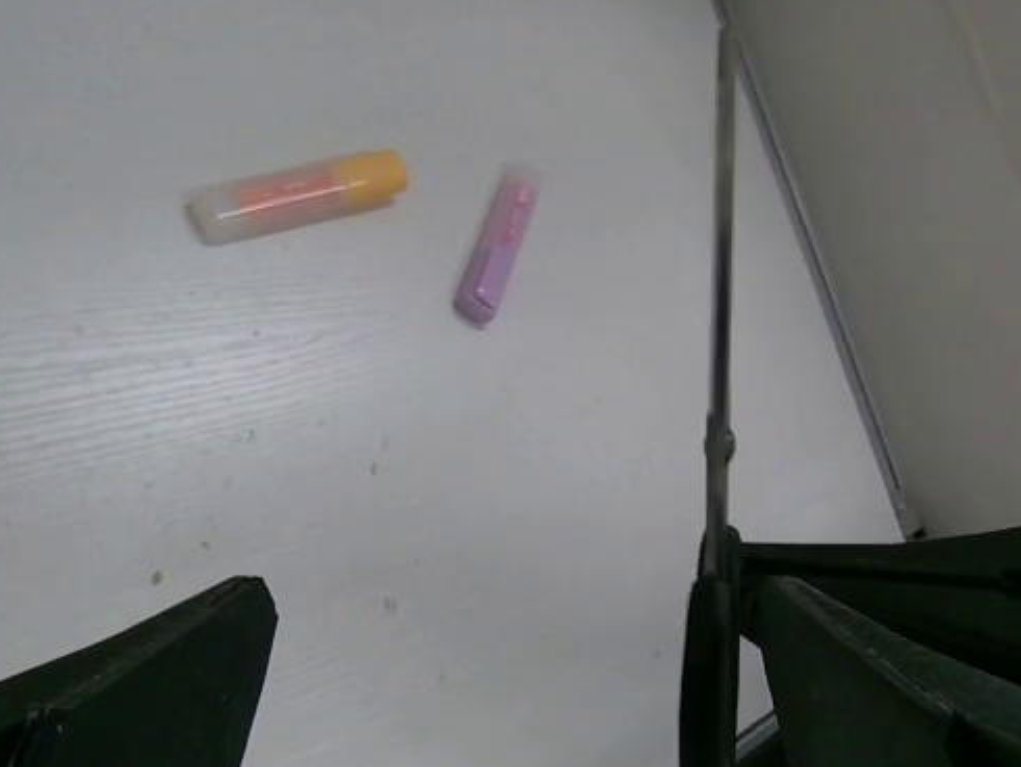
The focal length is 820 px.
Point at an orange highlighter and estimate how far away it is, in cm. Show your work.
Position in the image: (296, 194)
Endpoints: (189, 221), (407, 172)
Apparent size = √((407 − 189)² + (221 − 172)²) = 223 px
Physical size ≈ 11.9 cm
Depth = focal length × physical size / apparent size = 820 × 11.9 / 223 = 43.8 cm
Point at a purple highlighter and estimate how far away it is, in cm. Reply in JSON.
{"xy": [494, 246], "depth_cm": 47.5}
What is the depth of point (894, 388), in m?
0.74
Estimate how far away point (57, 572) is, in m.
0.32
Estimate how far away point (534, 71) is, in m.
0.55
